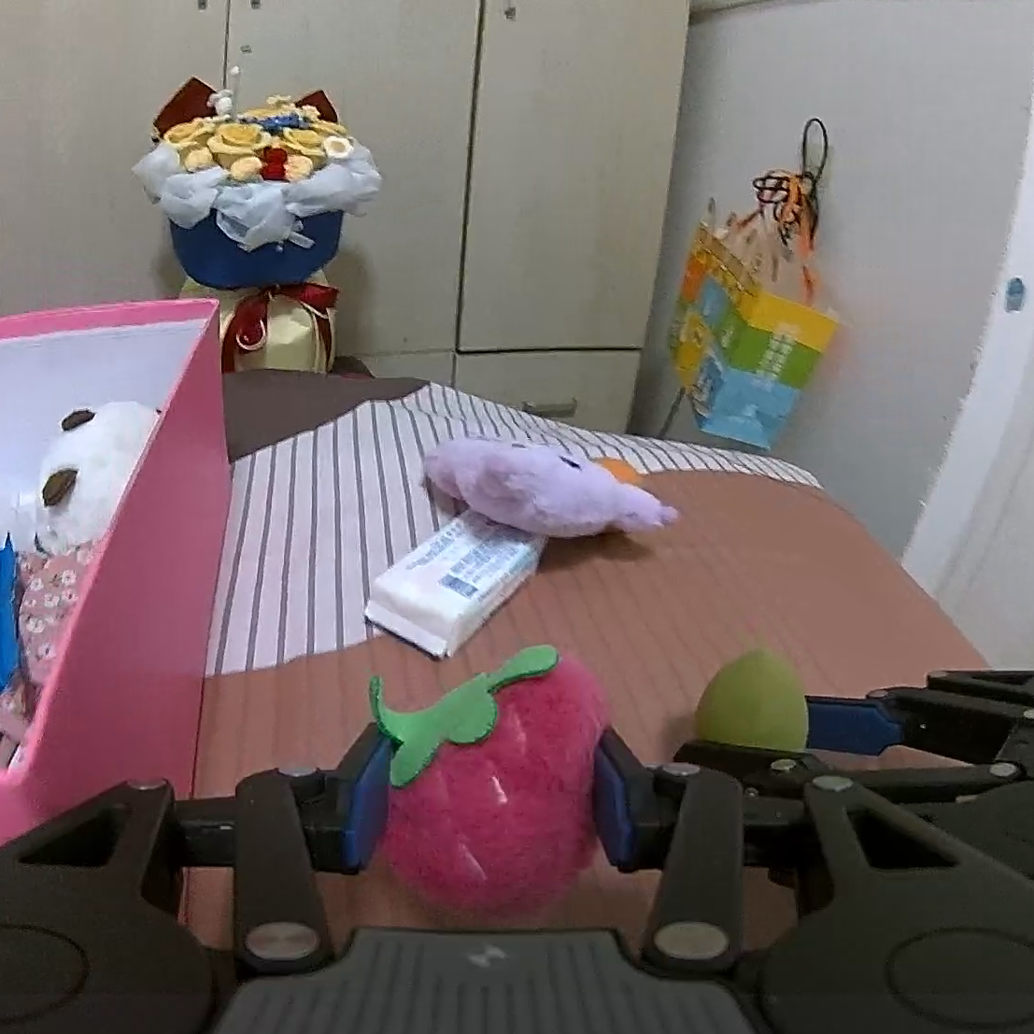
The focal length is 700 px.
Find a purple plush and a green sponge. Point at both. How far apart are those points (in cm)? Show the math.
Purple plush: pixel (545, 490), depth ≈ 30.0 cm
Green sponge: pixel (752, 701), depth ≈ 21.5 cm
Gap in the image plane ≈ 10.0 cm
Depth gap = 30.0 - 21.5 = 8.5 cm
Straight-line distance = √(gap in the image plane² + depth gap²) = √(10.0² + 8.5²) = 13.1 cm
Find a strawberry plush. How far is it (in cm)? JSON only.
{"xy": [492, 769], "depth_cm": 13.1}
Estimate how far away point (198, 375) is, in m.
0.257
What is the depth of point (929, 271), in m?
0.574
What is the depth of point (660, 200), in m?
1.023
